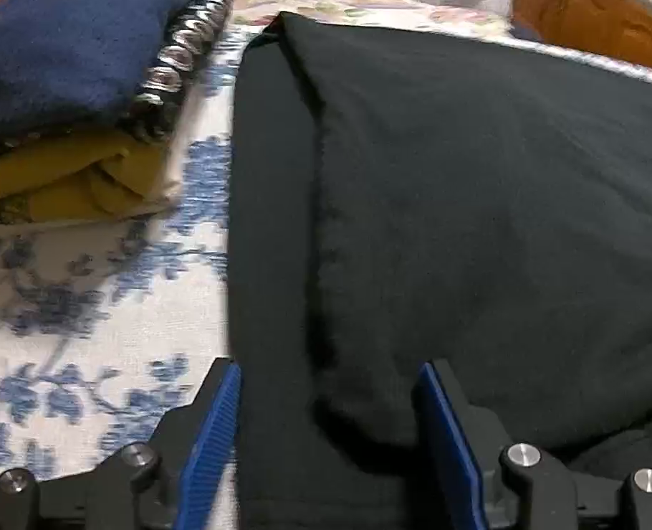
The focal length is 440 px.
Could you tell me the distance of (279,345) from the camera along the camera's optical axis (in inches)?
5.19

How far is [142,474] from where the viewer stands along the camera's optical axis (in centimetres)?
6.7

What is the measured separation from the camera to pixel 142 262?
156mm

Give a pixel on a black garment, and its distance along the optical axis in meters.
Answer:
[517,182], 0.178 meters

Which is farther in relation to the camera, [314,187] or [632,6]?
[632,6]

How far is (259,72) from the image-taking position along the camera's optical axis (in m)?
0.247

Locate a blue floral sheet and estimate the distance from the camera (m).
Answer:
(66, 340), 0.131 m

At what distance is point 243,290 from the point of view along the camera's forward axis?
14.6cm

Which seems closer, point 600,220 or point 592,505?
point 592,505

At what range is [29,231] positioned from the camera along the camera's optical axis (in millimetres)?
161

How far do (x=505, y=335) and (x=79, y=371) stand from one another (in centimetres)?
13.8

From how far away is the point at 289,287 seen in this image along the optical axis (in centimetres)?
14.6

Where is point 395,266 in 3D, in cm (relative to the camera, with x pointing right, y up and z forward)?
(2.3, -0.1, 14.6)

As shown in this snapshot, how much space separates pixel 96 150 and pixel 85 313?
57mm

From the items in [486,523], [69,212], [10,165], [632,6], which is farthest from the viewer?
[632,6]

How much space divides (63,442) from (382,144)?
17.3cm

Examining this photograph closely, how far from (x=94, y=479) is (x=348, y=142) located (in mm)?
165

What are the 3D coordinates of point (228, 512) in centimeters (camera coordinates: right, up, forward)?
(-2.5, -6.3, 9.8)

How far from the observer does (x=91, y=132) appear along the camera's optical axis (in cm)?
12.3
